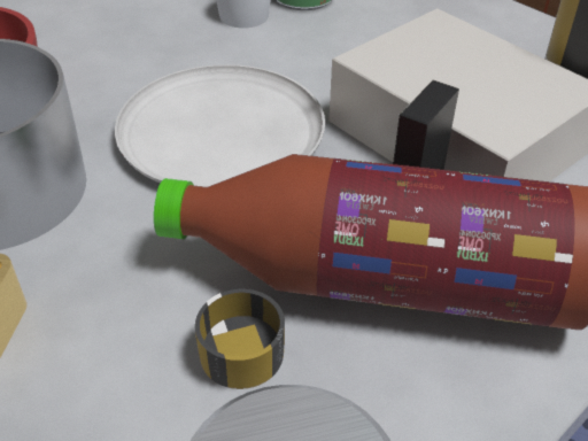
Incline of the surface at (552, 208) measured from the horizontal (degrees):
9
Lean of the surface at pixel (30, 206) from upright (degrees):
1
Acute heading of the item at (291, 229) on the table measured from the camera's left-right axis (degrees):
9
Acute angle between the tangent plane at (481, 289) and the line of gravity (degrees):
9
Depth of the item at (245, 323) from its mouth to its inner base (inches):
0.7
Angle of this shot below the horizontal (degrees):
44
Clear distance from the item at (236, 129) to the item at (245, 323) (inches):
3.5
